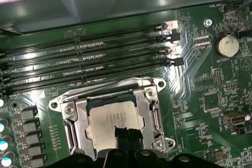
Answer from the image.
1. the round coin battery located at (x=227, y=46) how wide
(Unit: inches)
0.9 in
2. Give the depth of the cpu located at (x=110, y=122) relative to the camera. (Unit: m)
0.188 m
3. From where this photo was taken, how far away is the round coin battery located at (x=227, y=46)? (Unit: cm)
20.0 cm
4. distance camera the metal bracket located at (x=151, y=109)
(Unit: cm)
19.5 cm
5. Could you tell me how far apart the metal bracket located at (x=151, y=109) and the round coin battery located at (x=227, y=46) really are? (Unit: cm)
9.0 cm
